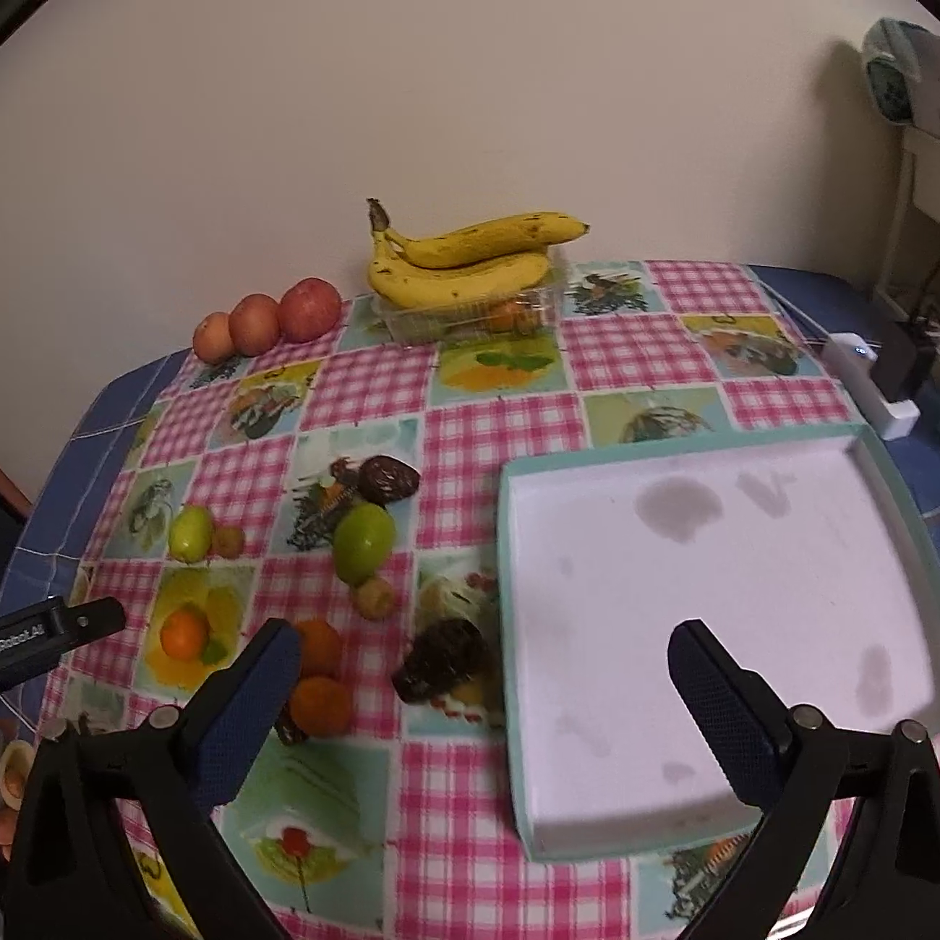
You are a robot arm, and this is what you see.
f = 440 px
Operator: Suppose two grippers wait at opposite side edges of the image. Which one, left or right, has the longer reach to the white tray seen at (x=794, y=540)?
A: right
B: left
Robot: B
Operator: Where should a text box go to avoid covering the white tray seen at (x=794, y=540), left or right?
A: left
B: right
Robot: A
